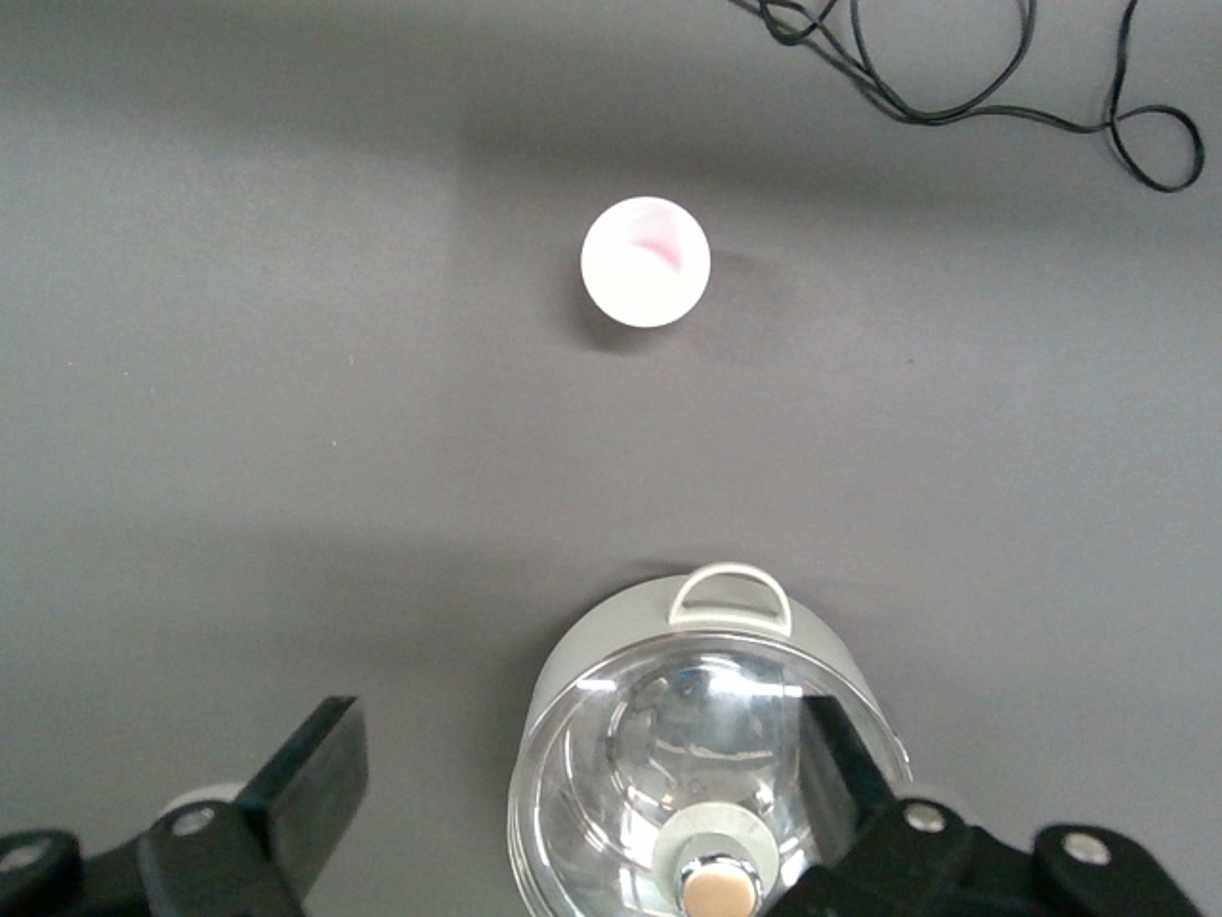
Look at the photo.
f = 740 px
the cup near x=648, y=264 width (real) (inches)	3.1
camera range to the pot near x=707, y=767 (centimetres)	53.9
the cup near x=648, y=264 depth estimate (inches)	19.5
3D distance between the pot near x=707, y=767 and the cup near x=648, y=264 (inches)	14.2
